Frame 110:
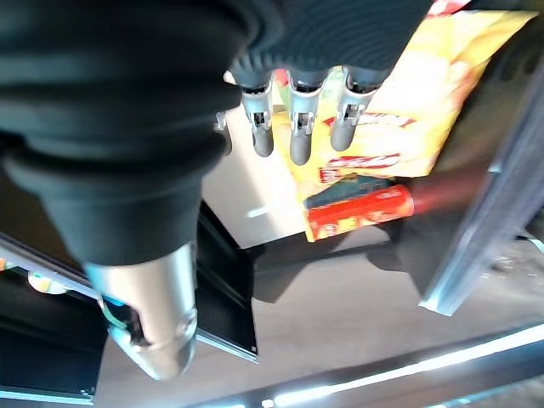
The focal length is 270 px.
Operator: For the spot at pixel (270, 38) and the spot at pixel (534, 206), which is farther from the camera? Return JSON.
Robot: {"estimate": "spot at pixel (534, 206)"}
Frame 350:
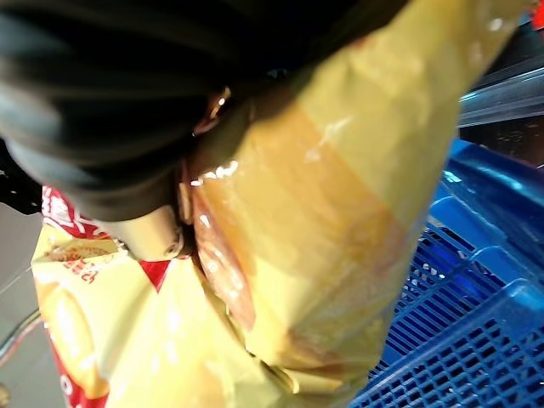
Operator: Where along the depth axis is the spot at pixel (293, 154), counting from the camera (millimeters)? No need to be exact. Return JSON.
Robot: {"estimate_mm": 71}
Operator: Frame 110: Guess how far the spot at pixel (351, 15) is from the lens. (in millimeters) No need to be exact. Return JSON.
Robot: {"estimate_mm": 66}
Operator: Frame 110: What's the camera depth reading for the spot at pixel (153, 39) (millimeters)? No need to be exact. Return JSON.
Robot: {"estimate_mm": 43}
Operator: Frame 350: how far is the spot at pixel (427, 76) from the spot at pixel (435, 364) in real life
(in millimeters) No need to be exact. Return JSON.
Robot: {"estimate_mm": 330}
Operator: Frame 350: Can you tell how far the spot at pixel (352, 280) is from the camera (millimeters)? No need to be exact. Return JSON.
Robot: {"estimate_mm": 80}
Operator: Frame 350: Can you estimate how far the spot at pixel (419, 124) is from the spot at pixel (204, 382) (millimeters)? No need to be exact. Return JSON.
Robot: {"estimate_mm": 101}
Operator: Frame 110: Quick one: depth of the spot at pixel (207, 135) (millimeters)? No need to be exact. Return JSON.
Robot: {"estimate_mm": 61}
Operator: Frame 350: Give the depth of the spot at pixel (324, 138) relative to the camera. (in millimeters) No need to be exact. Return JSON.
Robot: {"estimate_mm": 68}
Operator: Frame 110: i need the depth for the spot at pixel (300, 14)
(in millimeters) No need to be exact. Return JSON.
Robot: {"estimate_mm": 64}
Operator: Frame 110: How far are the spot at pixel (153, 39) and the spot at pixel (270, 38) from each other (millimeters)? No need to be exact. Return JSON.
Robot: {"estimate_mm": 34}
